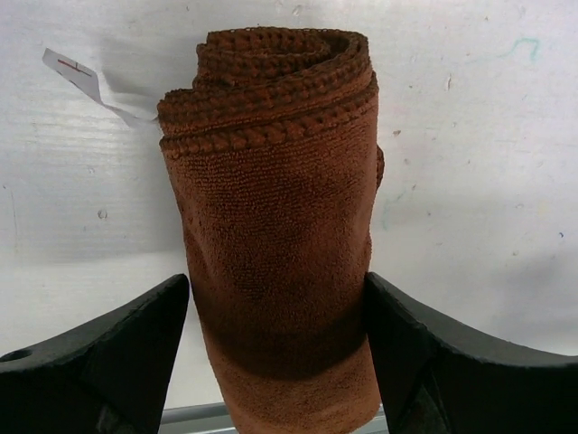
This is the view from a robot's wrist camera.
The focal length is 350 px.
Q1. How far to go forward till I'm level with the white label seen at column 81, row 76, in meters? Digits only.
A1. 0.040

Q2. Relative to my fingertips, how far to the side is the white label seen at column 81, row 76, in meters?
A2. left by 0.067

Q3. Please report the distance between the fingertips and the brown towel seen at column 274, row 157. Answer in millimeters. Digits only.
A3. 72

